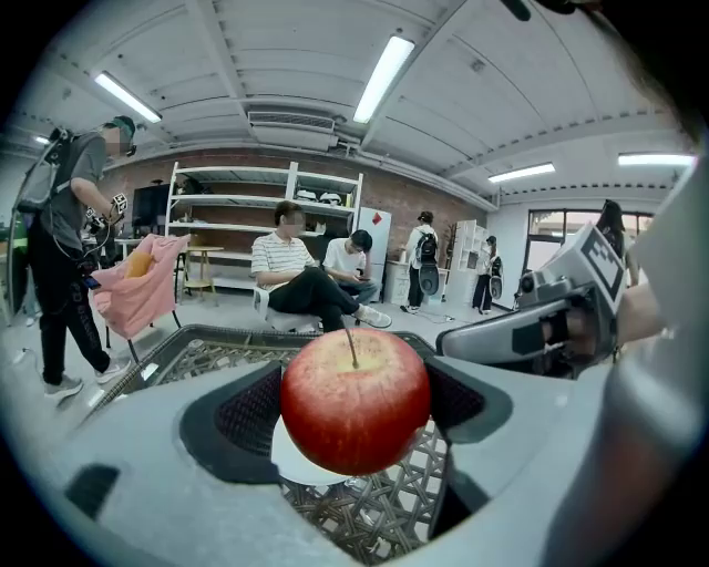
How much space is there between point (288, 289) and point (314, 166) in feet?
9.08

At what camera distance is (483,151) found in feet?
6.75

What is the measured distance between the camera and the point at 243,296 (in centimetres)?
229.7

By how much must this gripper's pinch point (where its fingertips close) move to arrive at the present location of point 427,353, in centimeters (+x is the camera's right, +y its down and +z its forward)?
(17.9, 13.7, 27.9)

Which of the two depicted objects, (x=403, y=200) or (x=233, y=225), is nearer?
(x=233, y=225)

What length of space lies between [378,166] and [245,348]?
349.3 cm

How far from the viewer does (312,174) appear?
217.2 centimetres

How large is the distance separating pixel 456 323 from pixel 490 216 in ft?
12.70

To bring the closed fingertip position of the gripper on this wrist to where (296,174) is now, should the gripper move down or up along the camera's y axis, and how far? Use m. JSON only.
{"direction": "up", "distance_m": 1.544}

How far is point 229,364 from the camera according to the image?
258 millimetres

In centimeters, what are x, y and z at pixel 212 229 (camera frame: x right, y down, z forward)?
(-259.2, -91.7, 243.9)

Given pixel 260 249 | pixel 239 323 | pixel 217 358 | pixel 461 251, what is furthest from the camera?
pixel 461 251

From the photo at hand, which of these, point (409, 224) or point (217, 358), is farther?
point (409, 224)

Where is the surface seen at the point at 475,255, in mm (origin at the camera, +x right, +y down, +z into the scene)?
(3297, -672, 3939)

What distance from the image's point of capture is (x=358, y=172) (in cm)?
293.6

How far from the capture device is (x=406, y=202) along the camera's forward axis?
3304mm

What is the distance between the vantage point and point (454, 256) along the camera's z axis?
146.90 inches

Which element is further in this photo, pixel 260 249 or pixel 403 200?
pixel 403 200

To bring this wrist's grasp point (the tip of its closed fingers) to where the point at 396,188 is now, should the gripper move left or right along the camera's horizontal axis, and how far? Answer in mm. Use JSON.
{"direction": "right", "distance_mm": 863}

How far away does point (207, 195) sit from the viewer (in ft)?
5.97

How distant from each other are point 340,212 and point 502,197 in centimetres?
454.6

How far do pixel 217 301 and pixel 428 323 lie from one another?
9.809 ft

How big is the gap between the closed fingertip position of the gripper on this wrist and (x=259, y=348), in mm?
321

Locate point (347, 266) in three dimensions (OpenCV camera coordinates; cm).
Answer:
(-7.4, -14.2, 172.5)

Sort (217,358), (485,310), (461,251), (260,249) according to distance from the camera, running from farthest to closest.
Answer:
(461,251)
(485,310)
(260,249)
(217,358)

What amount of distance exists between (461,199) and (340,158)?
124.64 inches

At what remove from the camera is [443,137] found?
6.841 feet
